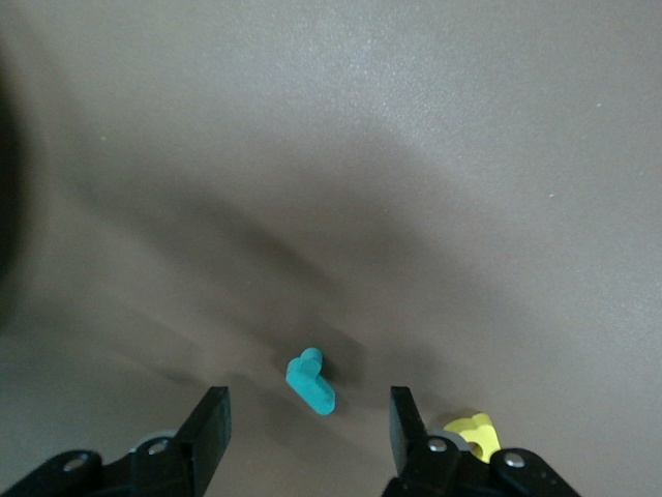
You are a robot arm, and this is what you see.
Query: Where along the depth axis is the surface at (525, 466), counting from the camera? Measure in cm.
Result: 10 cm.
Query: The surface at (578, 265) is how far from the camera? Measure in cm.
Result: 15 cm.
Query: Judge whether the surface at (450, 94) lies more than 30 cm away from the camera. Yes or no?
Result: No.
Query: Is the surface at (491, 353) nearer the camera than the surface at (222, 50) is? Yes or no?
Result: No.
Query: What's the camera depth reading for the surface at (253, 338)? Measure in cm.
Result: 16 cm.
